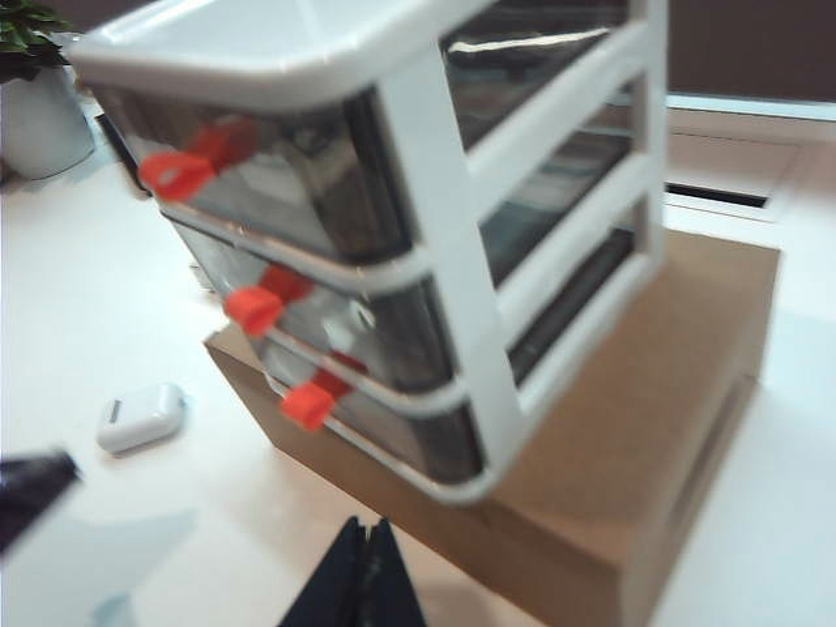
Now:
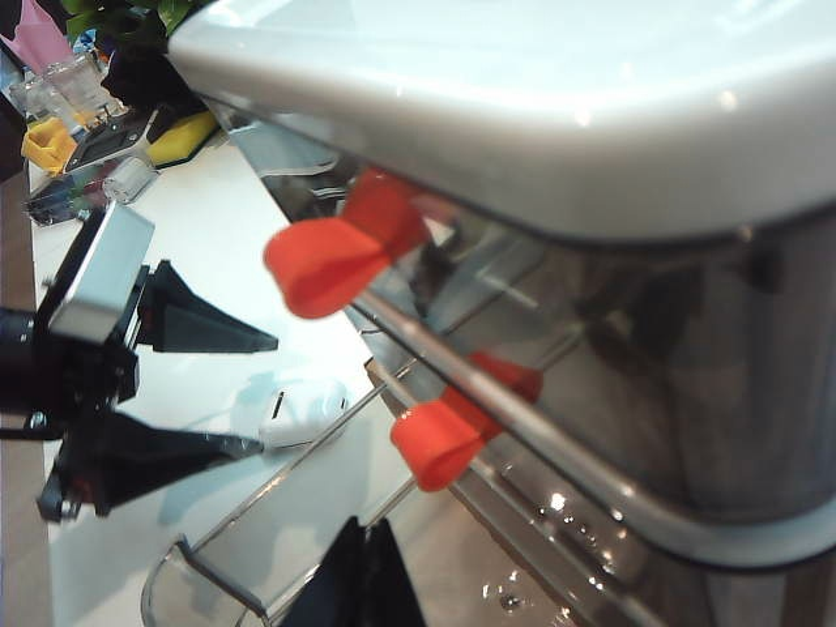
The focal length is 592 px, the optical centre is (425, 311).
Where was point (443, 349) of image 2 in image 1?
[274, 241]
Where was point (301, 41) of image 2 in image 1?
[181, 51]
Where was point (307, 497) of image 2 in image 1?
[152, 486]
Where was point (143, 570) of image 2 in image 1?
out of view
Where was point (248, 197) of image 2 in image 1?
[54, 240]
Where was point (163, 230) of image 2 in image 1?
out of view
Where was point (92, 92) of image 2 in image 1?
out of view
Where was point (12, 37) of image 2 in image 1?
out of view
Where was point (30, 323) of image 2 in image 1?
out of view
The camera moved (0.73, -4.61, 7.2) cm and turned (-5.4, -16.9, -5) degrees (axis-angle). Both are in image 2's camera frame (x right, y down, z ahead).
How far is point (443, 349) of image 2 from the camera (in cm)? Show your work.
Match in image 1: (274, 241)
Lens distortion: small
With the camera's turn undone = (274, 241) rotated by (5.4, 16.9, 5) degrees = (460, 181)
Shift in y = 181 - 349 = -168 px
Pixels from centre = 181 - 311 = -130 px
Depth = (focal length · move down - pixels from centre · move ahead) / shift = (592 · (-4.61) - (-130) · 7.2) / (-168) = (-2729.12 - (-936)) / (-168) = -1793.12 / (-168) = 10.7 cm
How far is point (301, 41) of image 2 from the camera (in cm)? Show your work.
Match in image 1: (181, 51)
Lens distortion: small
With the camera's turn undone = (181, 51) rotated by (5.4, 16.9, 5) degrees = (386, -11)
Shift in x = 386 - 301 = 85 px
Pixels from centre = 386 - 425 = -39 px
Depth = (focal length · move right - pixels from centre · move ahead) / shift = (592 · 0.73 - (-39) · 7.2) / 85 = (432.16 - (-280.8)) / 85 = 712.96 / 85 = 8.4 cm
